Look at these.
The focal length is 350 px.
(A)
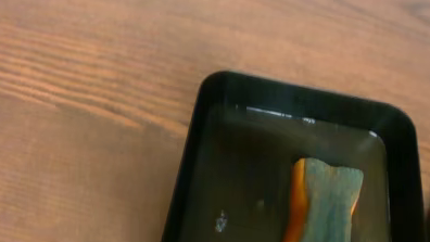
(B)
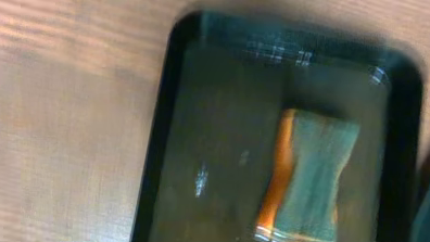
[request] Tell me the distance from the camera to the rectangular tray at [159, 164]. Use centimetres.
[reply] 26.2
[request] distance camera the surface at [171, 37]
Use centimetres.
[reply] 25.4
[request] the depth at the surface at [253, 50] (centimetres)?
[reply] 28.6
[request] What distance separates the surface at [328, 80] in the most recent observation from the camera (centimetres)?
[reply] 28.7
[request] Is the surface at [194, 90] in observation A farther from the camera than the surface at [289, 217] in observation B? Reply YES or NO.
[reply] YES
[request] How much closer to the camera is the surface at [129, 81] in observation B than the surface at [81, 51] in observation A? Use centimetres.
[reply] 7.5
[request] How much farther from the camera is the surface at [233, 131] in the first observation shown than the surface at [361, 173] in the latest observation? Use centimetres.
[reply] 4.2
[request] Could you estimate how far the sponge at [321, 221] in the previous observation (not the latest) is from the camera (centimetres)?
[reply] 25.3
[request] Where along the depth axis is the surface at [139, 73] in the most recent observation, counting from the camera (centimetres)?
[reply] 28.1
